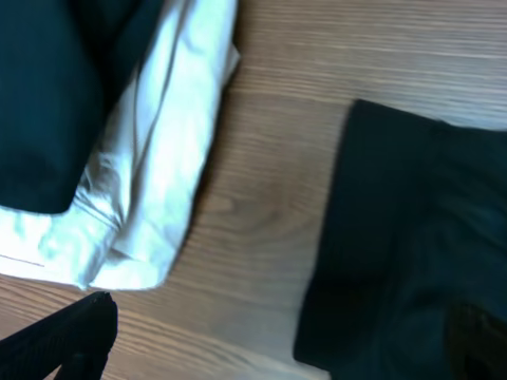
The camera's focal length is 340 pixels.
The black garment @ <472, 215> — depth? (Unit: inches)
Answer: 9.4
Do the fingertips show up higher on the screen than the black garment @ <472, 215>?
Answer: no
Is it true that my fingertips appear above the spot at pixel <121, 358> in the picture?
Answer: yes
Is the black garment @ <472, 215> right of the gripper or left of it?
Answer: right
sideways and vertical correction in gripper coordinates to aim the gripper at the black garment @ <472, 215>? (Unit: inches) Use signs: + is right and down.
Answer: [5.3, 1.9]
